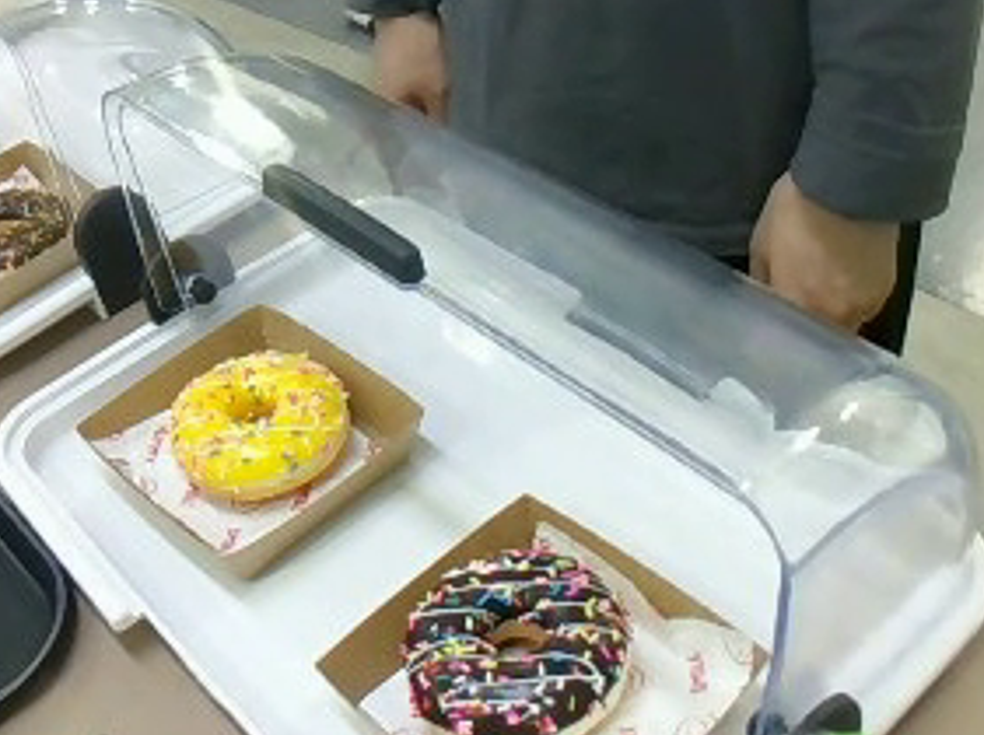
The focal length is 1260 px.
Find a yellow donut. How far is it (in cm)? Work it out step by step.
Location: (257, 421)
Opposite edges: (173, 428), (348, 428)
Size in pixels = 348 − 173 = 175 px
True size ≈ 9.3 cm
Depth = focal length × true size ÷ size in pixels = 1260 × 9.3 ÷ 175 = 67.0 cm
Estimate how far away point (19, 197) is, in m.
0.844
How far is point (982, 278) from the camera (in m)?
1.953
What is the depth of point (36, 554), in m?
0.627
